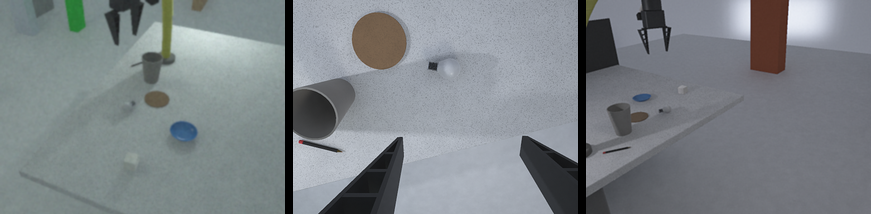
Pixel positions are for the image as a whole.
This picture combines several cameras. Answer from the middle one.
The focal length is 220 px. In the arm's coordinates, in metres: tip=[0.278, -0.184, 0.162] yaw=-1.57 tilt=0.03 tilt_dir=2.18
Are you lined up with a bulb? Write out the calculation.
Bulb: at (446, 68)
Spot straight below the gripper: (446, 71)
Gap right in the picture ≈ 0.001 m
Gap up in the picture ≈ 0.005 m
Picture right, in the arm's axes = (cos(yaw), sin(yaw)) = (cos(-1.57), sin(-1.57)) = (0.001, -1.000)
Picture up, in the arm's axes = (-sin(yaw), cos(yaw)) = (1.000, 0.001)
Move = gap right * picture right + gap up * picture up = 0.001 * (0.001, -1.000) + 0.005 * (1.000, 0.001) = (0.005, -0.001) m
New position = tip + move = (0.278, -0.184) + (0.005, -0.001) = (0.283, -0.185) m
Length of the move = sqrt(0.005^2 + (-0.001)^2) = 0.005 m
Lined up (within 0.02 m)? 0.005 < 0.02, so yes
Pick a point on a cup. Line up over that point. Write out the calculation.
Cup: at (316, 109)
Spot straight below the gripper: (446, 71)
Gap right in the picture ≈ -0.225 m
Gap up in the picture ≈ -0.062 m
Picture right, in the arm's axes = (cos(yaw), sin(yaw)) = (cos(-1.57), sin(-1.57)) = (0.001, -1.000)
Picture up, in the arm's axes = (-sin(yaw), cos(yaw)) = (1.000, 0.001)
Move = gap right * picture right + gap up * picture up = -0.225 * (0.001, -1.000) + (-0.062) * (1.000, 0.001) = (-0.062, 0.225) m
New position = tip + move = (0.278, -0.184) + (-0.062, 0.225) = (0.216, 0.041) m
Length of the move = sqrt((-0.062)^2 + 0.225^2) = 0.233 m
Lined up before moving (within 0.02 m)? 0.233 >= 0.02, so no
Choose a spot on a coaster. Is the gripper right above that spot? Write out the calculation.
Coaster: at (379, 40)
Spot straight below the gripper: (446, 71)
Gap right in the picture ≈ -0.113 m
Gap up in the picture ≈ 0.049 m
Picture right, in the arm's axes = (cos(yaw), sin(yaw)) = (cos(-1.57), sin(-1.57)) = (0.001, -1.000)
Picture up, in the arm's axes = (-sin(yaw), cos(yaw)) = (1.000, 0.001)
Move = gap right * picture right + gap up * picture up = -0.113 * (0.001, -1.000) + 0.049 * (1.000, 0.001) = (0.049, 0.113) m
New position = tip + move = (0.278, -0.184) + (0.049, 0.113) = (0.327, -0.071) m
Length of the move = sqrt(0.049^2 + 0.113^2) = 0.123 m
Lined up (within 0.02 m)? 0.123 >= 0.02, so no
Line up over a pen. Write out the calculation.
Pen: at (319, 146)
Spot straight below the gripper: (446, 71)
Gap right in the picture ≈ -0.259 m
Gap up in the picture ≈ -0.158 m
Picture right, in the arm's axes = (cos(yaw), sin(yaw)) = (cos(-1.57), sin(-1.57)) = (0.001, -1.000)
Picture up, in the arm's axes = (-sin(yaw), cos(yaw)) = (1.000, 0.001)
Move = gap right * picture right + gap up * picture up = -0.259 * (0.001, -1.000) + (-0.158) * (1.000, 0.001) = (-0.158, 0.259) m
New position = tip + move = (0.278, -0.184) + (-0.158, 0.259) = (0.120, 0.075) m
Length of the move = sqrt((-0.158)^2 + 0.259^2) = 0.303 m
Lined up before moving (within 0.02 m)? 0.303 >= 0.02, so no
